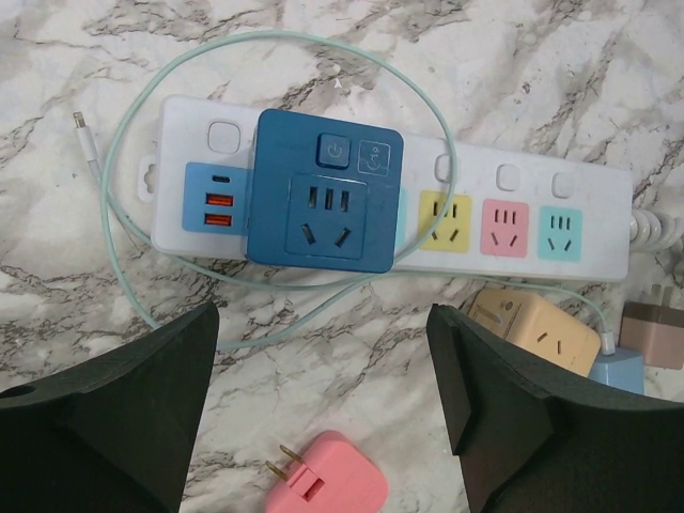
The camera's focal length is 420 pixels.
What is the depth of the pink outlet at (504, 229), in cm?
25.7
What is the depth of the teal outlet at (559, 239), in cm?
27.5
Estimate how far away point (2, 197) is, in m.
0.21
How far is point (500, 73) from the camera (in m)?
0.29
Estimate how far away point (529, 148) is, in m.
0.30
